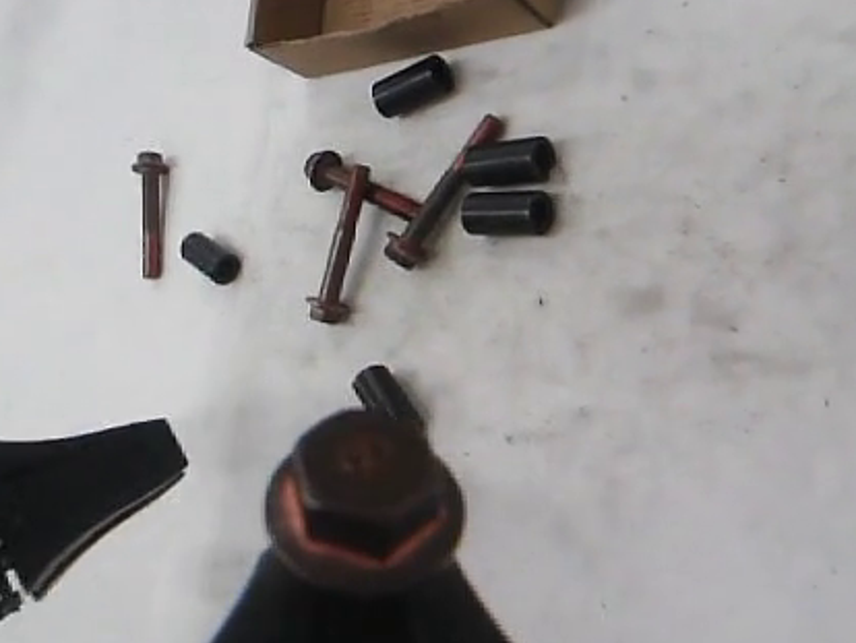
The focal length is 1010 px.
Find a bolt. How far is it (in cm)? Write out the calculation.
Pixel: (362, 499)
Endpoints: (312, 425), (408, 588)
Span in pixels = √((408 - 312)² + (588 - 425)²) = 189 px
Real span ≈ 1.9 cm
Depth = focal length · real span / span in pixels = 1010 · 1.9 / 189 = 10.2 cm
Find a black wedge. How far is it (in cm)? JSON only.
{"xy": [83, 486], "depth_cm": 36.6}
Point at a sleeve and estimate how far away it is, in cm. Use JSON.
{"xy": [211, 257], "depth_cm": 51.6}
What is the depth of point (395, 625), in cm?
10.5
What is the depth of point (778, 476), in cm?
32.4
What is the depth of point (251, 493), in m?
0.485
